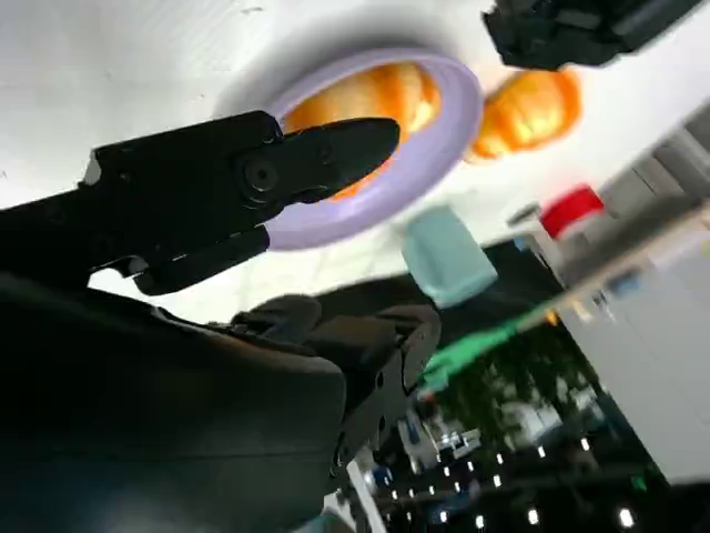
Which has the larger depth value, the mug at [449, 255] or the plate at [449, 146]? The mug
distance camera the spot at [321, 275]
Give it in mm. 529 millimeters
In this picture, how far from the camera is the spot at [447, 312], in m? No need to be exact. 1.00 meters
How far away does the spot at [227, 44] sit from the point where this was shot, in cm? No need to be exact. 20 centimeters
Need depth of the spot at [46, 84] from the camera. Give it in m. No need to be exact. 0.18 meters
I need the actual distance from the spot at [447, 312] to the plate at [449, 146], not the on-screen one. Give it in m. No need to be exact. 0.69 meters
